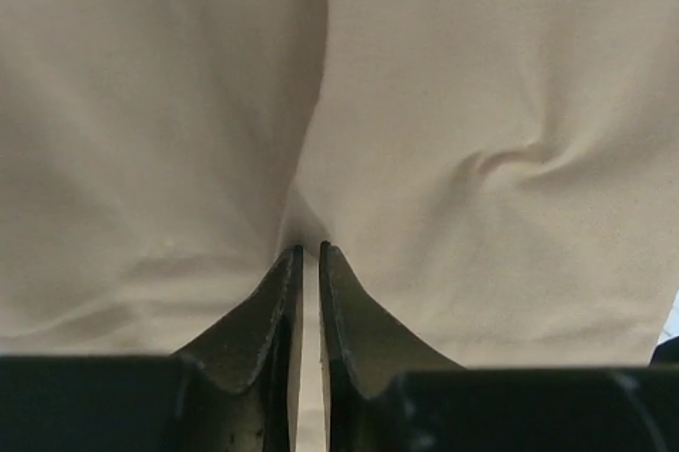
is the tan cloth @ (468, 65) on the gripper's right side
Yep.

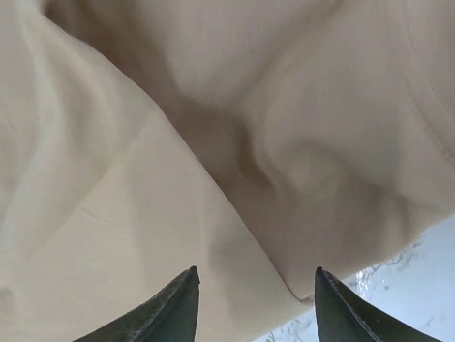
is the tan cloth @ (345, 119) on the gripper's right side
Yep.

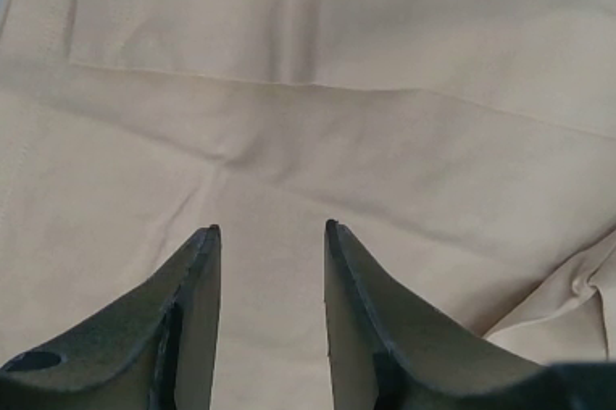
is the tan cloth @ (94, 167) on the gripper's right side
Nope.

